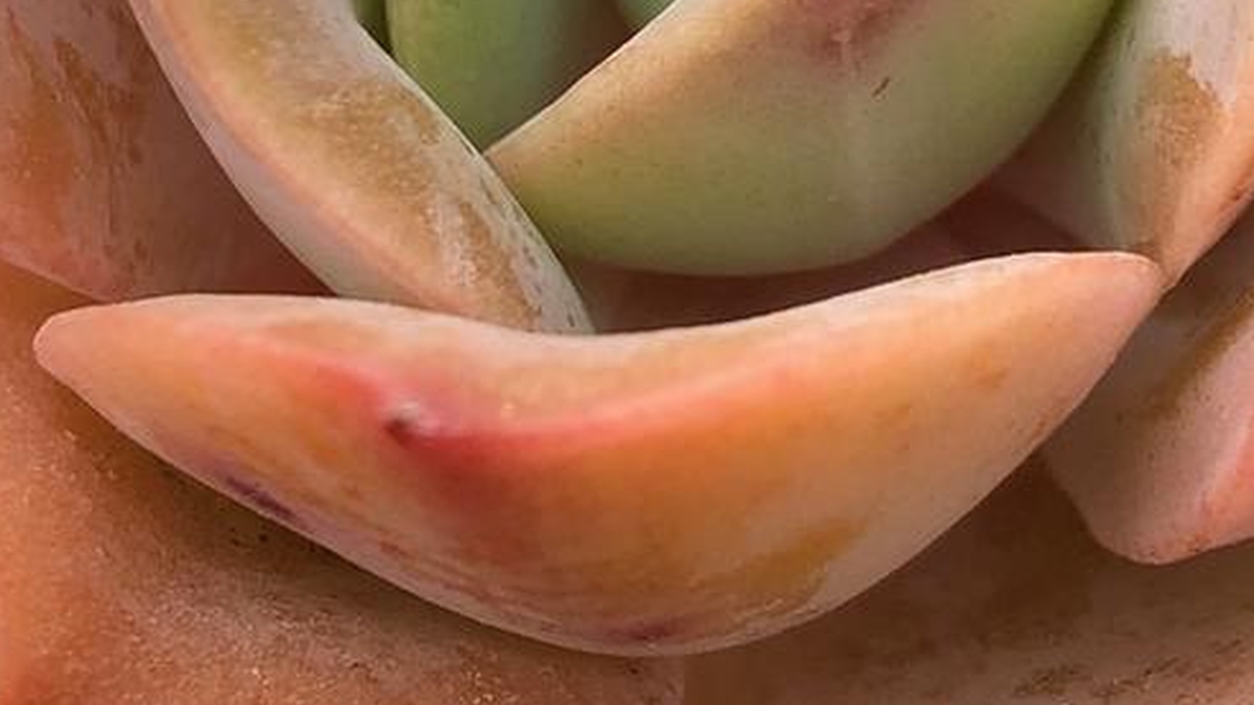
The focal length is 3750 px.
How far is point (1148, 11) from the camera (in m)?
0.108
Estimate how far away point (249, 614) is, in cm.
10.2
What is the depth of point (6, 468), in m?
0.101
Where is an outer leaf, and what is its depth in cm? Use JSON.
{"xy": [614, 435], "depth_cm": 9.0}
